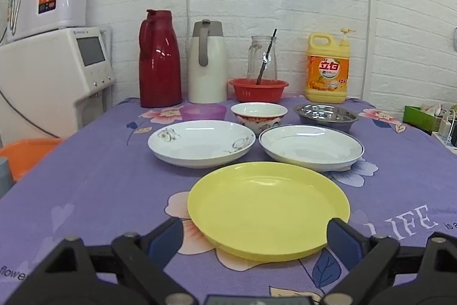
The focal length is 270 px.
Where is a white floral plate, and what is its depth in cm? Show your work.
Location: (315, 148)
Edge pixels: (261, 134), (359, 158)
Size in pixels = sqrt((359 - 261)**2 + (158 - 134)**2) = 101 px
Real size ~ 17.1 cm
Depth = focal length * real size / size in pixels = 270 * 17.1 / 101 = 45.7 cm
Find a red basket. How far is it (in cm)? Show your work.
Location: (269, 92)
Edge pixels: (234, 89), (283, 91)
Size in pixels = sqrt((283 - 234)**2 + (91 - 89)**2) = 49 px
Real size ~ 14.7 cm
Depth = focal length * real size / size in pixels = 270 * 14.7 / 49 = 81.0 cm
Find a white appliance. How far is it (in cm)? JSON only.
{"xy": [55, 77], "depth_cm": 61.4}
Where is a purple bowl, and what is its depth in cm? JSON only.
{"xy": [190, 111], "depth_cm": 54.1}
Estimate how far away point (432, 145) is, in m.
0.538
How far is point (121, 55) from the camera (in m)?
0.839
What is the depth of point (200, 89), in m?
0.784
